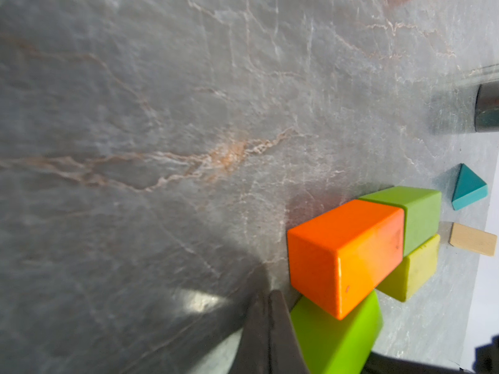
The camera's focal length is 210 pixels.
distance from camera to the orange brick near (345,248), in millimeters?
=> approx. 83 mm
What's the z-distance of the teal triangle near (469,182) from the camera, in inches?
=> approx. 10.8 in
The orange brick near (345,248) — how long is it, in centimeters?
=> approx. 6.4 cm
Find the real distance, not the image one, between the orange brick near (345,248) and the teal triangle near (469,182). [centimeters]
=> approx. 30.7 cm
